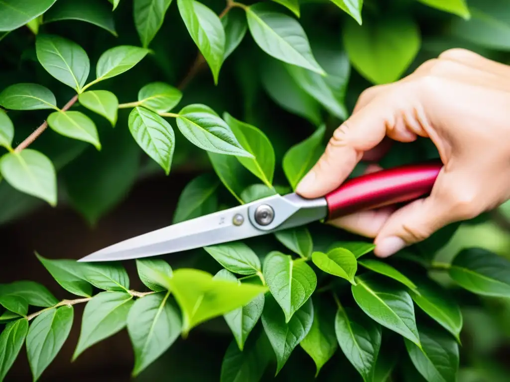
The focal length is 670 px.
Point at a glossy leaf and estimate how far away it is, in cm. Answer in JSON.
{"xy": [152, 328], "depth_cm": 32.4}
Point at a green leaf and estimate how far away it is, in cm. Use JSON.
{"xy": [208, 295], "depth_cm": 29.8}
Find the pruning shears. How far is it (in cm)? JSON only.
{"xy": [277, 212], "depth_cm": 38.3}
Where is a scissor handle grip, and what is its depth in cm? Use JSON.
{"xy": [383, 188], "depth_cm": 38.6}
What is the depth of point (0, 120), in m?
0.321
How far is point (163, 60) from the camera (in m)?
0.444
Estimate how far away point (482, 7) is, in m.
0.484
